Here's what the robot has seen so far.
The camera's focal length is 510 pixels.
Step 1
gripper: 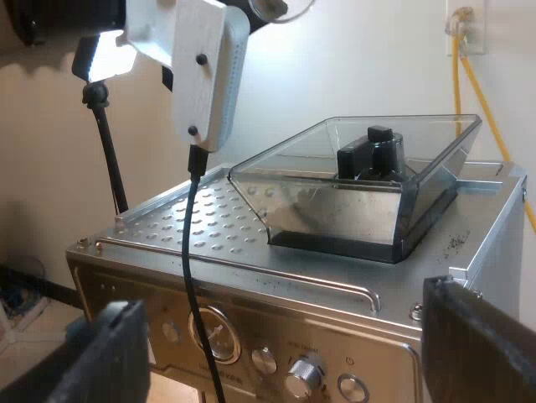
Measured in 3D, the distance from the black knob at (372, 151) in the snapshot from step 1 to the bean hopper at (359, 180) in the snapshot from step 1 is 0.082 m.
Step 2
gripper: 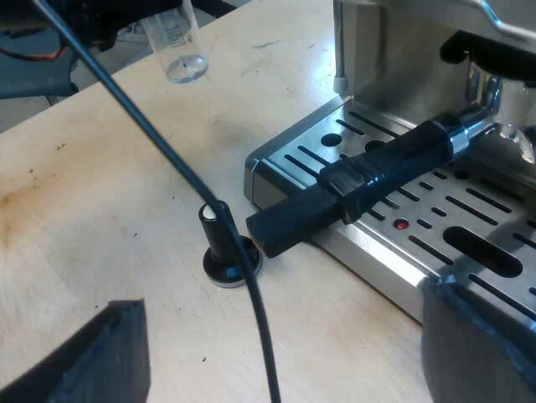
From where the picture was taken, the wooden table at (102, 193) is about 0.544 m away.
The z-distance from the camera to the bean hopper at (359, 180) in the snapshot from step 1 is 0.298 m.
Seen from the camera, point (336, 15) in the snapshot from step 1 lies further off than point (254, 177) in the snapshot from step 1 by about 0.791 m.
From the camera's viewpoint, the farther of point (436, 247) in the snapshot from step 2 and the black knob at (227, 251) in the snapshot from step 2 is the black knob at (227, 251) in the snapshot from step 2.
